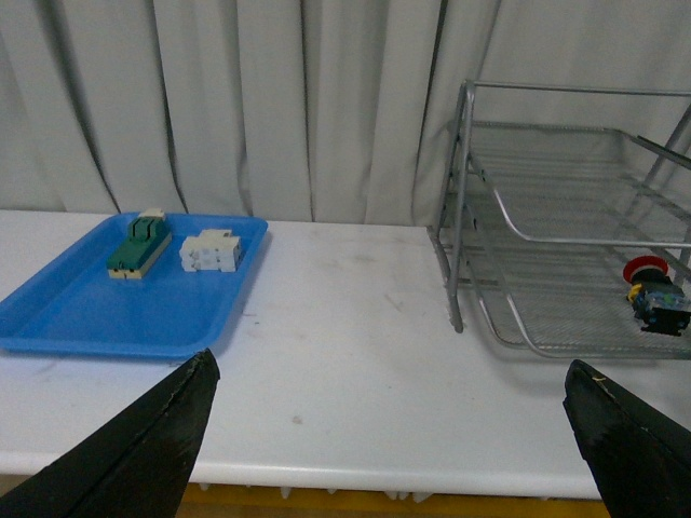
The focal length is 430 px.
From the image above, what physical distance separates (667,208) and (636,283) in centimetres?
13.2

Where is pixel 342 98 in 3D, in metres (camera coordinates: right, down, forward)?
(-0.003, -0.243, 0.626)

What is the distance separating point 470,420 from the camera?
40.8 centimetres

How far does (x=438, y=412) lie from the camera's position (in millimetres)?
414

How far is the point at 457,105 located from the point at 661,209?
0.293 m

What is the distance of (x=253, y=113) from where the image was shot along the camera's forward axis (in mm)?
638

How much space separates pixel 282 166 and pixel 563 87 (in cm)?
42.3

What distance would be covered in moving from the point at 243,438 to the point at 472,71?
1.806 feet

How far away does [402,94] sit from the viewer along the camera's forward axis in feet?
2.013

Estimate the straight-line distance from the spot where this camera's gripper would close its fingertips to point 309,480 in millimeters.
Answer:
304

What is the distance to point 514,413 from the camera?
1.362 ft

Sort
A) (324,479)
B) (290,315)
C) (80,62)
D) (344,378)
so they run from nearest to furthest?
(324,479)
(344,378)
(290,315)
(80,62)

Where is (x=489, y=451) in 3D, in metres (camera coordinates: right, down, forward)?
(0.128, 0.165, 0.379)

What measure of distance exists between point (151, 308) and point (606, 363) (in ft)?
1.771

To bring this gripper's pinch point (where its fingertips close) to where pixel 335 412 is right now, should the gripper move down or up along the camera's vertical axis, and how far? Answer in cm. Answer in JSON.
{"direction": "down", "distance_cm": 11.9}

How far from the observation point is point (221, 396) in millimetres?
423

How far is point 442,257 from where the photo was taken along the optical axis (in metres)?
0.659

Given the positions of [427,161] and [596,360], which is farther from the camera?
[427,161]

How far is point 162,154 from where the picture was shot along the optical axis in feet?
2.257

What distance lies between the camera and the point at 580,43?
575 millimetres

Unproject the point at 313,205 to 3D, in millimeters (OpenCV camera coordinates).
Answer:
(-54, -103, 745)

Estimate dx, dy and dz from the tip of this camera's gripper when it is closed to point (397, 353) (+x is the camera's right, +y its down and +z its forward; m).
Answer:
(0.050, 0.077, 0.381)

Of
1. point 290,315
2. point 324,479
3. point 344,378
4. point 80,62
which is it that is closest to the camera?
point 324,479

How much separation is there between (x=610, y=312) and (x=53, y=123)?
842 millimetres

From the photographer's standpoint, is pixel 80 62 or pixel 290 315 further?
pixel 80 62

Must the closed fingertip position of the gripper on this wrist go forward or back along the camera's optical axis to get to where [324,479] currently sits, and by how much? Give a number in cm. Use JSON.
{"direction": "forward", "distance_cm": 25.7}
